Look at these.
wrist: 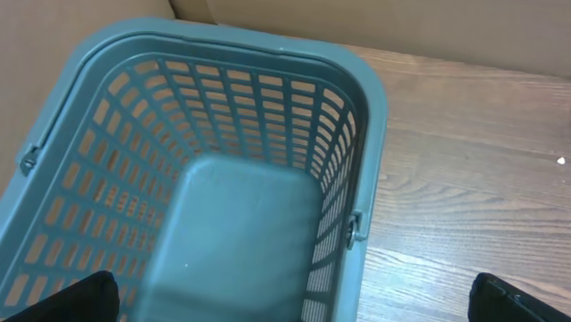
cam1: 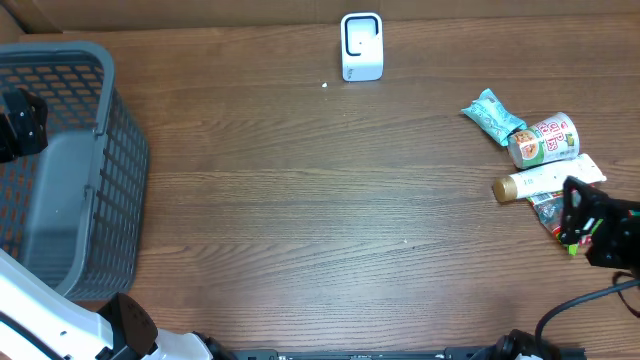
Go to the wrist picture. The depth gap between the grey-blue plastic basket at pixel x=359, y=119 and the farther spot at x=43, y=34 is 16.9 centimeters.
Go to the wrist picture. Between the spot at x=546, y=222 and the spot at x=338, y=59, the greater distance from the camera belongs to the spot at x=546, y=222.
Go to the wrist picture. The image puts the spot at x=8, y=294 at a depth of 26.5 centimeters.
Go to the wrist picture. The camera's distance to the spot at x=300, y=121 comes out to 41.5 centimeters.
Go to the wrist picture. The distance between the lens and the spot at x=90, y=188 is 34.4 centimeters.
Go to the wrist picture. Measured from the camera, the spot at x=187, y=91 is 43.7 centimeters away.
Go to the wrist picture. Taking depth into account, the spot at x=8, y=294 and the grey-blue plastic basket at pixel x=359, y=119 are 31.8 centimeters apart.
